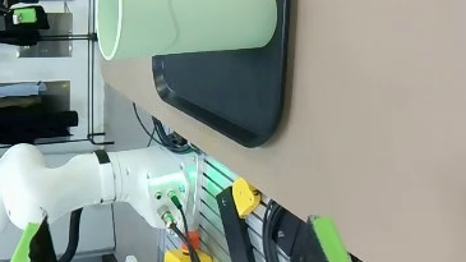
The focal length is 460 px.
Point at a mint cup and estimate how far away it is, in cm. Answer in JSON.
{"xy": [155, 12], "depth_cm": 37.4}
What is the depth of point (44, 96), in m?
4.04
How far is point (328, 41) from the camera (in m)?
0.37
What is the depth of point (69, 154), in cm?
419.4
